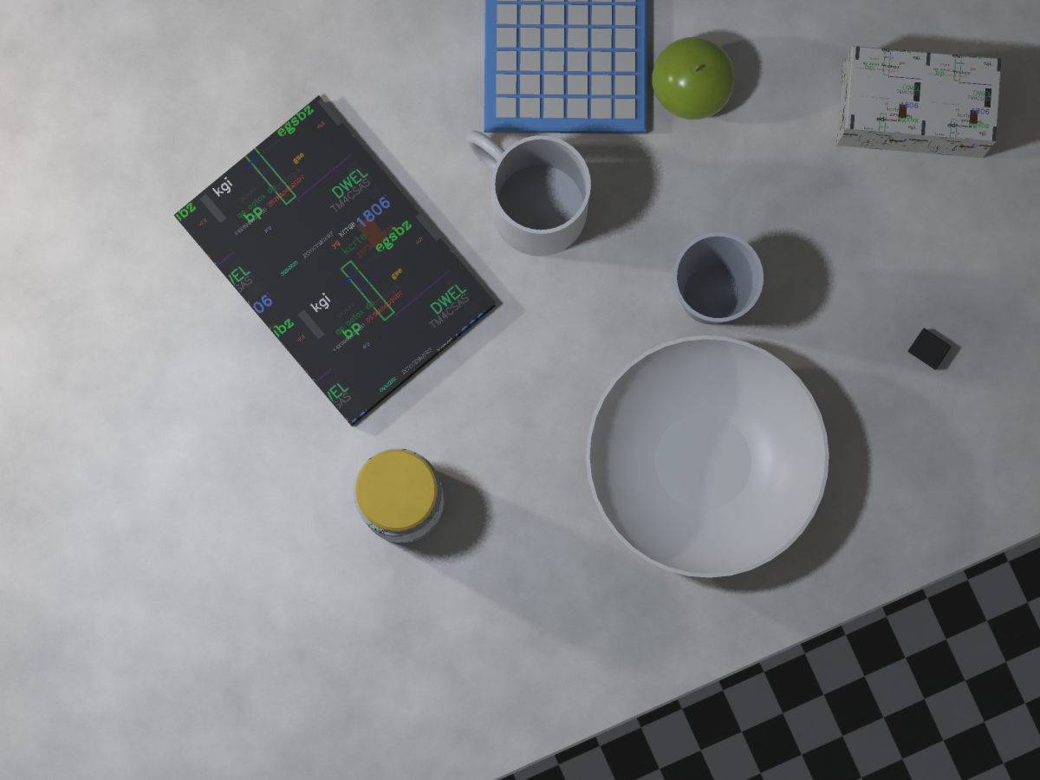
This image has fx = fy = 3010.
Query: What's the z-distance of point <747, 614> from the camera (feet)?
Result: About 7.8 ft
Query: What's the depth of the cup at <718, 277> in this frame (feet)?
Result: About 7.9 ft
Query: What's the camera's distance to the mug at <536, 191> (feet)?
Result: About 7.9 ft
